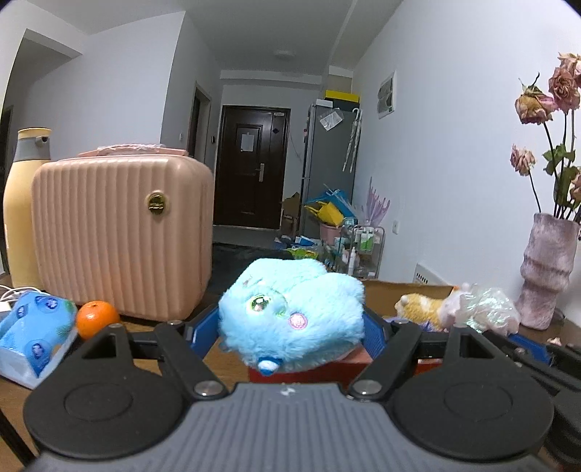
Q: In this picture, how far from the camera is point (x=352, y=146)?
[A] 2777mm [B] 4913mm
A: [A]
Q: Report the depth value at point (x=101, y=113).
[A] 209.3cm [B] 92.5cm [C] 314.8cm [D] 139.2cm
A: [A]
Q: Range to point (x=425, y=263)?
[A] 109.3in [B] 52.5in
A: [B]
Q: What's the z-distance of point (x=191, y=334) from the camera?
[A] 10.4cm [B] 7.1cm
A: [A]
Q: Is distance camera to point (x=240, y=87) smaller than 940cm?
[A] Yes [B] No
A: [A]
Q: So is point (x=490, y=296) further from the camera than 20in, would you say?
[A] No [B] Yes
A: [A]
